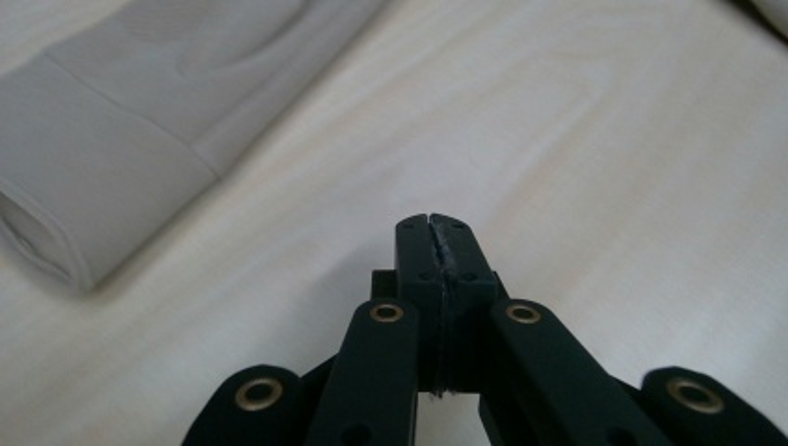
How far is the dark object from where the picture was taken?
94 millimetres
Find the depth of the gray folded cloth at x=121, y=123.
154 millimetres
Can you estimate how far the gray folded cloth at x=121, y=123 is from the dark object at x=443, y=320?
145 millimetres
